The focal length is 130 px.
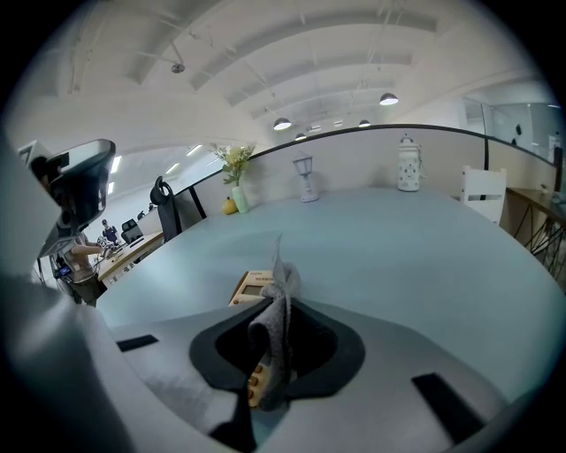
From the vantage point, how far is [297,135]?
5.068 metres

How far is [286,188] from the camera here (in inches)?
24.86

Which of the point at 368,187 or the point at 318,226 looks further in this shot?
the point at 368,187

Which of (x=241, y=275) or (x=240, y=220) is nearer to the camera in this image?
(x=241, y=275)

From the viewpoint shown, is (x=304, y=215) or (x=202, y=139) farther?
(x=202, y=139)

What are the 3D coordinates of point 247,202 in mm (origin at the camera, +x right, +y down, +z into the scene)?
(-166, -132, 608)

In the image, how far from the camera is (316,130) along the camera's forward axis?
190.97 inches

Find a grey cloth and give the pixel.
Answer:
[274,333]

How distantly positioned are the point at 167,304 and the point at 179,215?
106.2cm

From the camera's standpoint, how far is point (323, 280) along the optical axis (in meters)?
0.167

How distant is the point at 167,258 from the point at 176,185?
22.817 ft

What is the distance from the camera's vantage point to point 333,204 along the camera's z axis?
409 millimetres

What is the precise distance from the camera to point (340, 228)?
0.273 metres

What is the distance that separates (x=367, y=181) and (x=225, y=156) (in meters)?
0.623

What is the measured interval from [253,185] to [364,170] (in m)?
0.538

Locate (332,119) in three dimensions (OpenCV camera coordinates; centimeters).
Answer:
(205.9, -458.8, 441.9)

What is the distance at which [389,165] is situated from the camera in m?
0.438

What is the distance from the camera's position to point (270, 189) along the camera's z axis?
66.0cm
